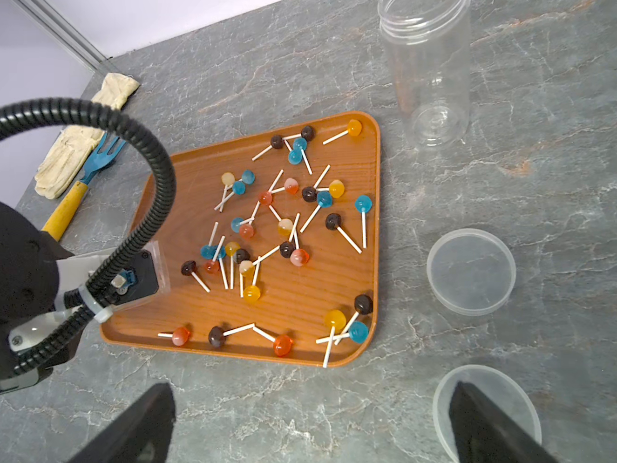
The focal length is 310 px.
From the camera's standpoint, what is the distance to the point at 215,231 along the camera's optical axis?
338mm

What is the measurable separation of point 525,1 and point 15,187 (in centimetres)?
85.9

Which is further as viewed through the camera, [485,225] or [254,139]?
[254,139]

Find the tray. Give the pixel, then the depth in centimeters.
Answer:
(372, 172), 28.8 centimeters

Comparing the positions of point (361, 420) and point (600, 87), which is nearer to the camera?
point (361, 420)

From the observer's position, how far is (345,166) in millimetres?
302

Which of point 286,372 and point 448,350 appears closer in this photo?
point 448,350

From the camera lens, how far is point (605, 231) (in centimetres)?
20.1

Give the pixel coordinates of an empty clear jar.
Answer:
(426, 51)

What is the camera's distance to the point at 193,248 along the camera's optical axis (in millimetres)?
342

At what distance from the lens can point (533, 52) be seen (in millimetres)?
271

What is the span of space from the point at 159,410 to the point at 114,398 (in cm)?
28.7

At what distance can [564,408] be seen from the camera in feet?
0.582

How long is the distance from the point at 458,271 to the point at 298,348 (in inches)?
5.21

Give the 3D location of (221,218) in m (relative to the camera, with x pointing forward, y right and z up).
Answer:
(0.343, -0.095, 0.014)

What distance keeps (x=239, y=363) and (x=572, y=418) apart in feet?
0.743

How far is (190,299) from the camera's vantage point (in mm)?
315

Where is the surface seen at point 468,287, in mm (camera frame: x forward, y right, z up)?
(215, 110, -35)

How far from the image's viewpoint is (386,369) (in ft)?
0.728
